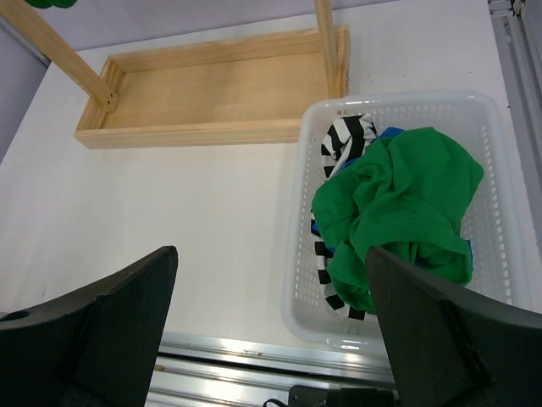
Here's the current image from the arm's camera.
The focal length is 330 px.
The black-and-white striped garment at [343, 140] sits 37 cm from the gripper's fingertips.
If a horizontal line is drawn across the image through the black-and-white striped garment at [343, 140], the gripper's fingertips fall below it.
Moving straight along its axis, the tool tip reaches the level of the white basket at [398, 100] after 35 cm.
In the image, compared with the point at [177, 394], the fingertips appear higher.
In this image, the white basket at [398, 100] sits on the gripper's right.
